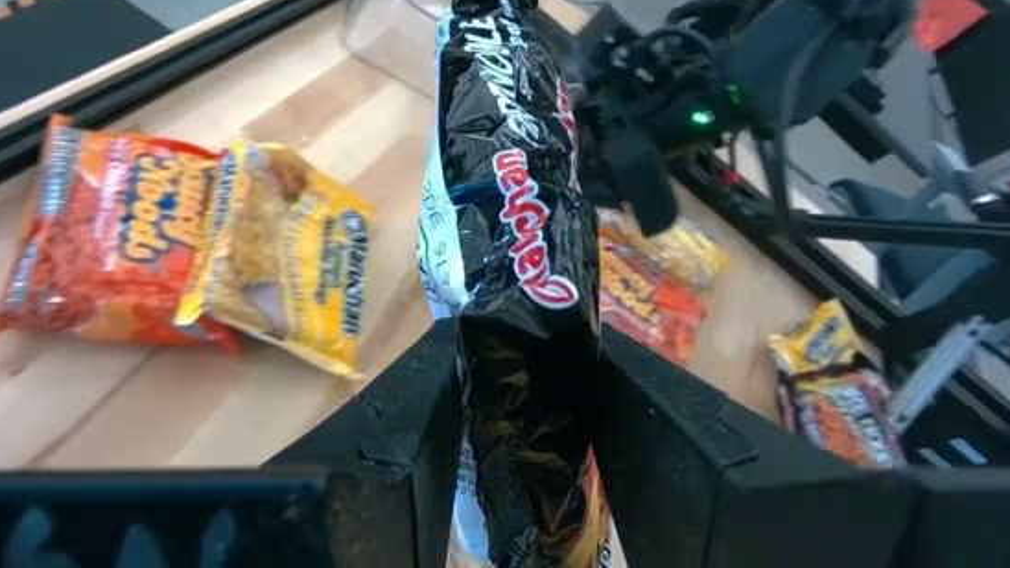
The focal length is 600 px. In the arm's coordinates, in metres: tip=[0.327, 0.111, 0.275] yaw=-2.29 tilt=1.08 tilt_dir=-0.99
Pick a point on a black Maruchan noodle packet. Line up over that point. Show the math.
Black Maruchan noodle packet: pixel (507, 218)
Spot straight below the gripper: (524, 346)
Offset right in the picture ~ -0.013 m
Offset up in the picture ~ 0.013 m
Picture right, in the arm's axes = (cos(yaw), sin(yaw)) = (cos(-2.29), sin(-2.29)) = (-0.659, -0.752)
Picture up, in the arm's axes = (-sin(yaw), cos(yaw)) = (0.752, -0.659)
Move = offset right * picture right + offset up * picture up = -0.013 * (-0.659, -0.752) + 0.013 * (0.752, -0.659) = (0.018, 0.001) m
New position = tip + move = (0.327, 0.111) + (0.018, 0.001) = (0.345, 0.112) m
Length of the move = sqrt(0.018**2 + 0.001**2) = 0.018 m
Already lined up (within 0.02 m)? 0.018 < 0.02, so yes
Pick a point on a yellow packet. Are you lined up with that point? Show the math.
Yellow packet: pixel (277, 273)
Spot straight below the gripper: (524, 346)
Offset right in the picture ~ -0.026 m
Offset up in the picture ~ 0.146 m
Picture right, in the arm's axes = (cos(yaw), sin(yaw)) = (cos(-2.29), sin(-2.29)) = (-0.659, -0.752)
Picture up, in the arm's axes = (-sin(yaw), cos(yaw)) = (0.752, -0.659)
Move = offset right * picture right + offset up * picture up = -0.026 * (-0.659, -0.752) + 0.146 * (0.752, -0.659) = (0.127, -0.077) m
New position = tip + move = (0.327, 0.111) + (0.127, -0.077) = (0.454, 0.034) m
Length of the move = sqrt(0.127**2 + (-0.077)**2) = 0.149 m
Lined up (within 0.02 m)? 0.149 >= 0.02, so no
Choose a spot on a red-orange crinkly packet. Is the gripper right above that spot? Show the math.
Red-orange crinkly packet: pixel (98, 279)
Spot straight below the gripper: (524, 346)
Offset right in the picture ~ -0.112 m
Offset up in the picture ~ 0.124 m
Picture right, in the arm's axes = (cos(yaw), sin(yaw)) = (cos(-2.29), sin(-2.29)) = (-0.659, -0.752)
Picture up, in the arm's axes = (-sin(yaw), cos(yaw)) = (0.752, -0.659)
Move = offset right * picture right + offset up * picture up = -0.112 * (-0.659, -0.752) + 0.124 * (0.752, -0.659) = (0.167, 0.003) m
New position = tip + move = (0.327, 0.111) + (0.167, 0.003) = (0.494, 0.114) m
Length of the move = sqrt(0.167**2 + 0.003**2) = 0.167 m
Lined up (within 0.02 m)? 0.167 >= 0.02, so no
